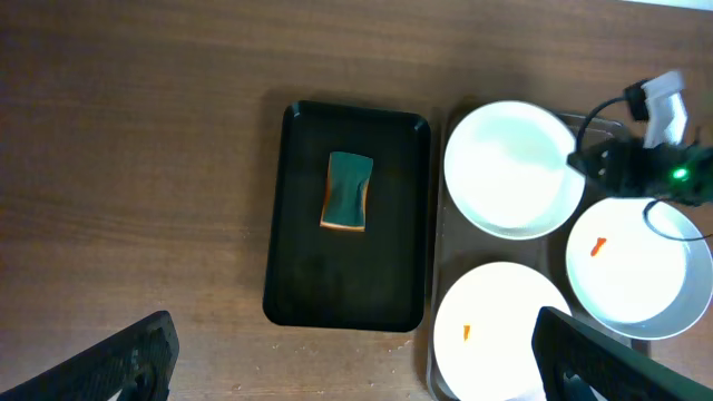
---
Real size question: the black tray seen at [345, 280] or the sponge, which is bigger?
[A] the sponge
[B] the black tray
[B]
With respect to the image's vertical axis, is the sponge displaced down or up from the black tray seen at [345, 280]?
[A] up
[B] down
[A]
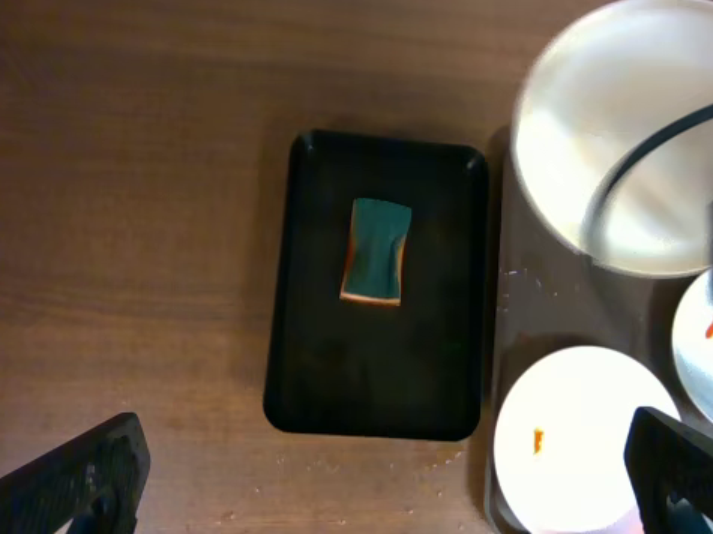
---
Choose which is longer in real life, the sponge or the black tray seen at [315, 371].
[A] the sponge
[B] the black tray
[B]
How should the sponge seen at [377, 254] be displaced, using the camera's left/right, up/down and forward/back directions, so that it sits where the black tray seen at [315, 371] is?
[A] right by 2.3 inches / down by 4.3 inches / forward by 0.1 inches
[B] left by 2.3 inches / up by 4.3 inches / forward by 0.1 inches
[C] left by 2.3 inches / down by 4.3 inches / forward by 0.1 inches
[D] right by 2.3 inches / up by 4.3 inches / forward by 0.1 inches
[C]
